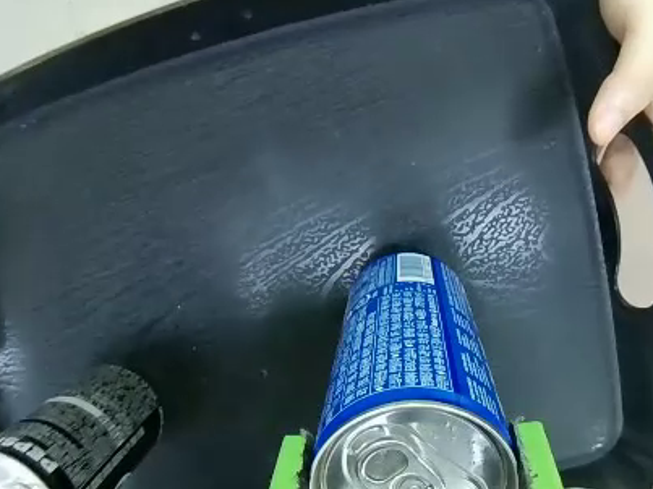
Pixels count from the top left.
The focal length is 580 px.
Looking at point column 639, row 277 and point column 341, row 473, the one further back is point column 639, row 277.
Looking at point column 409, row 446 and point column 647, row 180, the one further back is point column 647, row 180.
The depth at point column 426, row 399 is 14 cm.
Point column 407, row 486 is at a depth of 14 cm.
